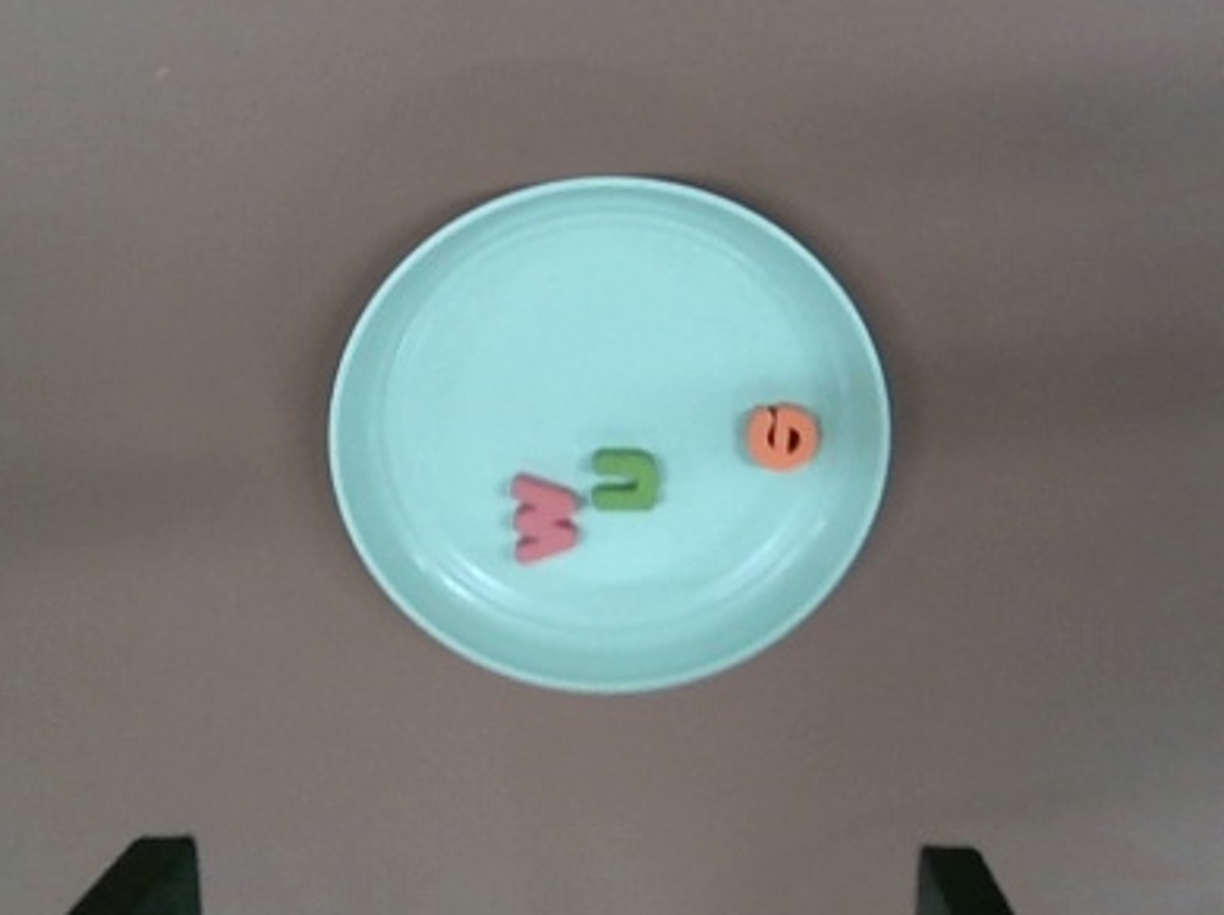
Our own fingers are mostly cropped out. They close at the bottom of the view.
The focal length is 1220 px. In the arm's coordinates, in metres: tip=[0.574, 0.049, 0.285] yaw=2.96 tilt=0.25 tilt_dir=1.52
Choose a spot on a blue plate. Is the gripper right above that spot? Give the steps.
Blue plate: pixel (583, 316)
Going straight down, the gripper lands at: (583, 310)
Gap right in the picture ~ -0.001 m
Gap up in the picture ~ -0.002 m
Picture right, in the arm's axes = (cos(yaw), sin(yaw)) = (cos(2.96), sin(2.96)) = (-0.984, 0.181)
Picture up, in the arm's axes = (-sin(yaw), cos(yaw)) = (-0.181, -0.984)
Move = gap right * picture right + gap up * picture up = -0.001 * (-0.984, 0.181) + (-0.002) * (-0.181, -0.984) = (0.001, 0.002) m
Target = tip + move = (0.574, 0.049) + (0.001, 0.002) = (0.575, 0.051) m
Distance to move = sqrt(0.001**2 + 0.002**2) = 0.002 m
Lined up (within 0.02 m)? 0.002 < 0.02, so yes
